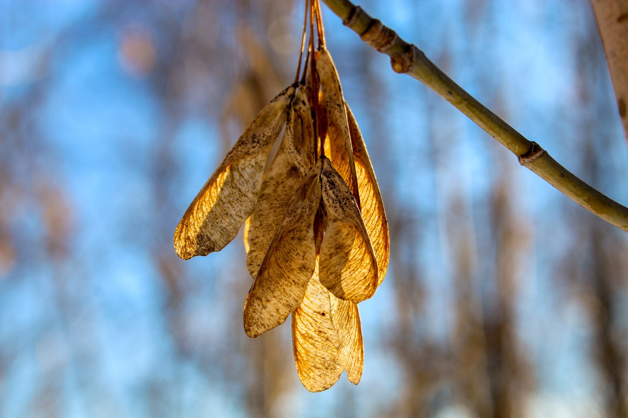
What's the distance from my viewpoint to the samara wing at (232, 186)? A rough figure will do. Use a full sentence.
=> The camera sees the samara wing at (232, 186) at a depth of 11 cm.
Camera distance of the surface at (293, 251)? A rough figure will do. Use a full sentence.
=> From where the picture was taken, the surface at (293, 251) is about 10 cm away.
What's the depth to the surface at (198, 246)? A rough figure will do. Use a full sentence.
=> The distance between the lens and the surface at (198, 246) is 11 cm.
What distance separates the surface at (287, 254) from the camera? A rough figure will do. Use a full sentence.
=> The z-distance from the camera to the surface at (287, 254) is 10 cm.
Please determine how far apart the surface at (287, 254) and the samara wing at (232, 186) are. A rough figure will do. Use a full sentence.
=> Measured point to point, the surface at (287, 254) and the samara wing at (232, 186) are 2 cm apart.
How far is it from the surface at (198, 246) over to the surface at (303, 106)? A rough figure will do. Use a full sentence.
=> The Euclidean distance from the surface at (198, 246) to the surface at (303, 106) measures 3 cm.
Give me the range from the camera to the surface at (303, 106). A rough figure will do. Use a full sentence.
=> Seen from the camera, the surface at (303, 106) lies at a depth of 11 cm.
